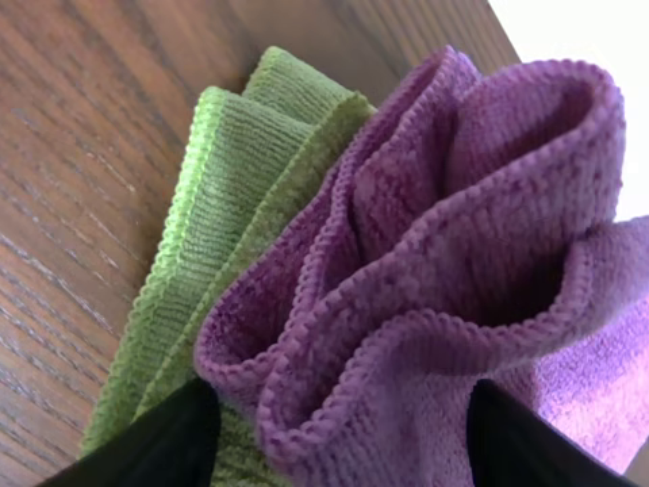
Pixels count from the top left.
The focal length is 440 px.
<question>left/right distance from the fingertips to the cloth at (453, 272)</question>
<answer>23 millimetres to the right</answer>
<question>For the hand to aim right at the cloth at (453, 272), up or down according to its camera?</question>
<answer>up</answer>
<question>Give me the range from the camera to the cloth at (453, 272).</question>
<answer>about 85 millimetres</answer>
